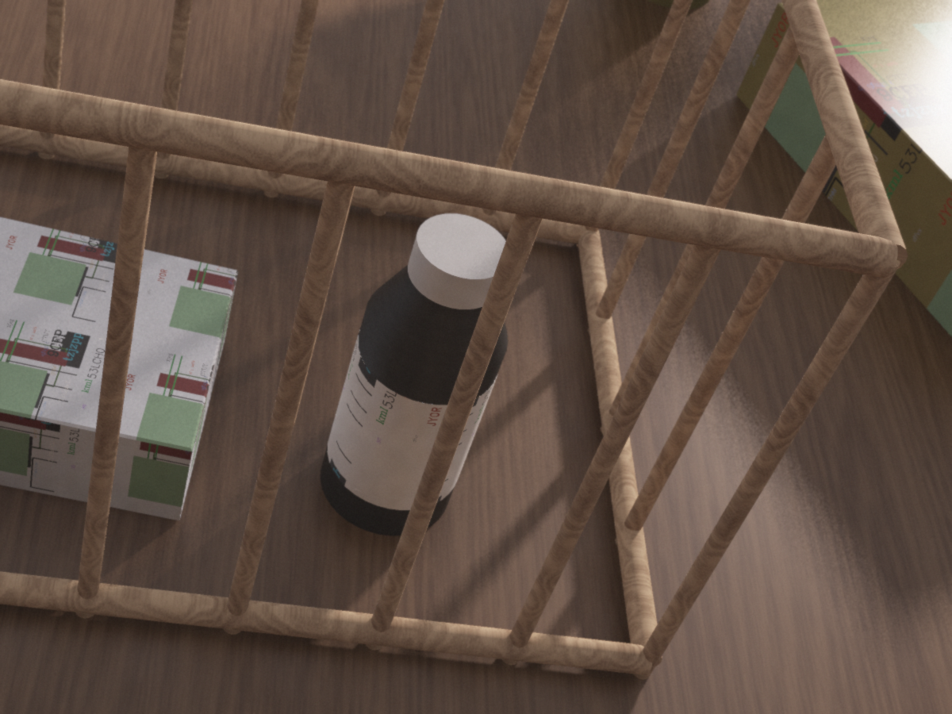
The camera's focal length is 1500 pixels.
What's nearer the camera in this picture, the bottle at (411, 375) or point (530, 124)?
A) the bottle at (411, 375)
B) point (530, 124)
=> A
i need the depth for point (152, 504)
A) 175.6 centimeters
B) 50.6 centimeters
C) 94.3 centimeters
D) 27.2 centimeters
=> B
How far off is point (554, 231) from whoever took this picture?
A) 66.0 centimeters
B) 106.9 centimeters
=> A
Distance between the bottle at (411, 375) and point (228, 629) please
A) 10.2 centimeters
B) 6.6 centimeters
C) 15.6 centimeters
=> A
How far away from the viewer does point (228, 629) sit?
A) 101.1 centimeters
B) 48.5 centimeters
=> B
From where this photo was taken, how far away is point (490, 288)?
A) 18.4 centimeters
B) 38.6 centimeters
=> B
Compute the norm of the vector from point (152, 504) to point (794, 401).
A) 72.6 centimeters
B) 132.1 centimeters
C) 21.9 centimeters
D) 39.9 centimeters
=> C
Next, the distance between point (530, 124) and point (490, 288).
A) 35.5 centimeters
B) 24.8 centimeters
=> A
